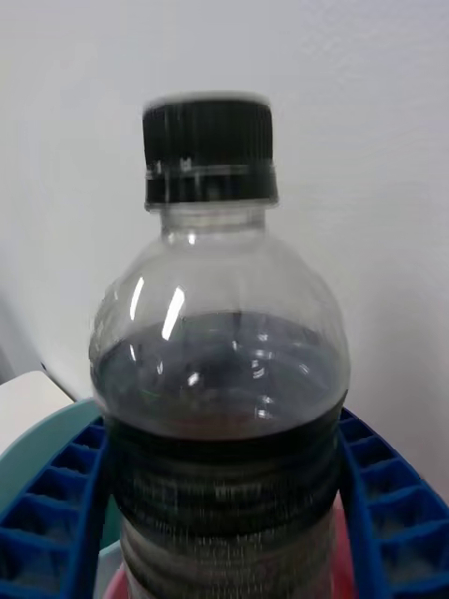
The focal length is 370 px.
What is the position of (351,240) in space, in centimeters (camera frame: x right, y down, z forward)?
(6.3, -3.0, 17.6)

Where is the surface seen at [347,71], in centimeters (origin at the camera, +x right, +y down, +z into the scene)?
(5.1, -9.3, 14.6)

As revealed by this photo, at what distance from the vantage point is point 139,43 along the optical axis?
217 millimetres

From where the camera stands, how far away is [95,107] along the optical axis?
0.276 m

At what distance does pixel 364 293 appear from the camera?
0.183 metres

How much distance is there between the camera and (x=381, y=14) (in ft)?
0.432

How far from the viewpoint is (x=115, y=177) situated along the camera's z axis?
29.6 centimetres

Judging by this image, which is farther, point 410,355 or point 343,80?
point 410,355

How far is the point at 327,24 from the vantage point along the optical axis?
144mm

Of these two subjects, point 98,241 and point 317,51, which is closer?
point 317,51

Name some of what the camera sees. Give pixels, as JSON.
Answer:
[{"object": "bottle", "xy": [221, 393]}]

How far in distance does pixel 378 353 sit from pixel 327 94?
127mm

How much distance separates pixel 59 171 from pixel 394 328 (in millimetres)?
342

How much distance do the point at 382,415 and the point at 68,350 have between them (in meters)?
0.512

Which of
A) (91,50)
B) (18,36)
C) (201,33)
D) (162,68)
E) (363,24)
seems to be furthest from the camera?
(18,36)

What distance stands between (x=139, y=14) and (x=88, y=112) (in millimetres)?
100

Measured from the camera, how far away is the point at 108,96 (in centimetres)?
26.0

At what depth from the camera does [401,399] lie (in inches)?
7.64
